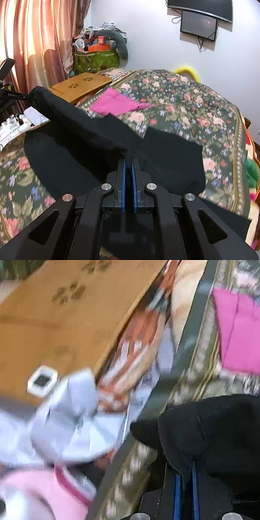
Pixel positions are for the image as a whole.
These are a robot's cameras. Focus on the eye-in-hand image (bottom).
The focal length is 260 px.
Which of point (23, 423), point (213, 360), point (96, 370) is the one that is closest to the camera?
point (213, 360)

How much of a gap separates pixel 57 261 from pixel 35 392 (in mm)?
462

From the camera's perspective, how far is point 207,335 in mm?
382

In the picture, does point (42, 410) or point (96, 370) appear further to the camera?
point (96, 370)

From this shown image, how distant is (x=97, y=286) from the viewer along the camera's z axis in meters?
0.544

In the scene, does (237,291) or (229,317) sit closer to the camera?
(229,317)

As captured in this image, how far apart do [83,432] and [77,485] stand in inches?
2.97

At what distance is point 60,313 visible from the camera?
1.624ft

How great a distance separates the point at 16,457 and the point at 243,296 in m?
0.495

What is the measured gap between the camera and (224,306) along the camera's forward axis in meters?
0.409

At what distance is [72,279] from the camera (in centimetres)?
57.3

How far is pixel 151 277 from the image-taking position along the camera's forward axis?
56.1 cm

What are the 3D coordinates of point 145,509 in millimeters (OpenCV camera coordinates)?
(4, 41, 82)

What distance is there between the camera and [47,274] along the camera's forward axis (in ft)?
1.978

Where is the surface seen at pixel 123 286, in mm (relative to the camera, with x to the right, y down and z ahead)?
(-21, -225, 539)

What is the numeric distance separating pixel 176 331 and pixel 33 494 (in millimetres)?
344

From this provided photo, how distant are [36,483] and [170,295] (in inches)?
22.38

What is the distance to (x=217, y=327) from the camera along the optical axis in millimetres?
393

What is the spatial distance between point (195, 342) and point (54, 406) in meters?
0.220

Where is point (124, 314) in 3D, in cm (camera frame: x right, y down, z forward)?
(-1.4, -14.2, 47.8)

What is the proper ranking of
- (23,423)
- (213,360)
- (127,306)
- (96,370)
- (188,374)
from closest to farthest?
(188,374), (213,360), (96,370), (23,423), (127,306)

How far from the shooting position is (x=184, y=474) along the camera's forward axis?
0.327ft

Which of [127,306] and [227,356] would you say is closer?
[227,356]
